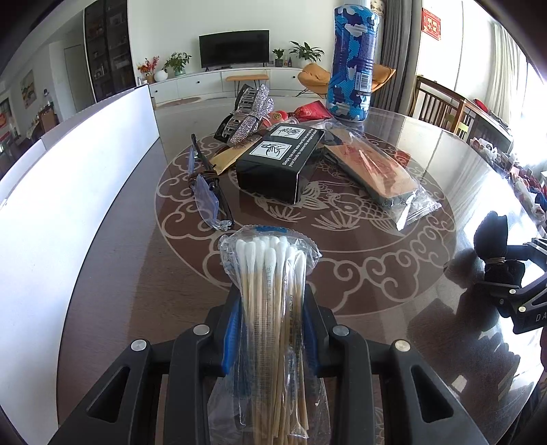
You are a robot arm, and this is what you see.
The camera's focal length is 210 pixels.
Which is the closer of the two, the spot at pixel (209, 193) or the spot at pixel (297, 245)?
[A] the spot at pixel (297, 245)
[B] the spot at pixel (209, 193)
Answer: A
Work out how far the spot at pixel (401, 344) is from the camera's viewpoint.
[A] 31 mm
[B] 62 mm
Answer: B
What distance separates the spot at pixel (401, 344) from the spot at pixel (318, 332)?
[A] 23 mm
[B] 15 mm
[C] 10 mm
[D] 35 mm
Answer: D
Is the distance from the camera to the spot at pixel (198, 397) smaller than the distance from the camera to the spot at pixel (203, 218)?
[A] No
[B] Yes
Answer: B
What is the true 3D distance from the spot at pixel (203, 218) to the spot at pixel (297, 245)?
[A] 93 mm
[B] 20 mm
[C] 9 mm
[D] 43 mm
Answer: A
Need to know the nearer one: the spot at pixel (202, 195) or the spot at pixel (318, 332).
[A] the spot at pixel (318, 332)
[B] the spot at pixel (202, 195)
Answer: A
